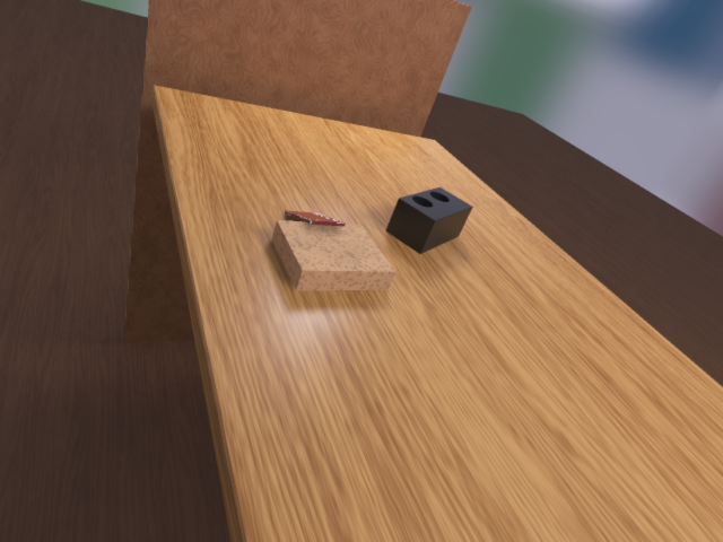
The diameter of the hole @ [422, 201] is 1.2 inches.
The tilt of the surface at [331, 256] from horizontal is 0 degrees.
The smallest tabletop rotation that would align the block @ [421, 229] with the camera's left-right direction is 51 degrees.
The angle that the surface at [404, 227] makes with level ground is 90 degrees.
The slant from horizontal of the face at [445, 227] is 90 degrees.
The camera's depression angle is 31 degrees.
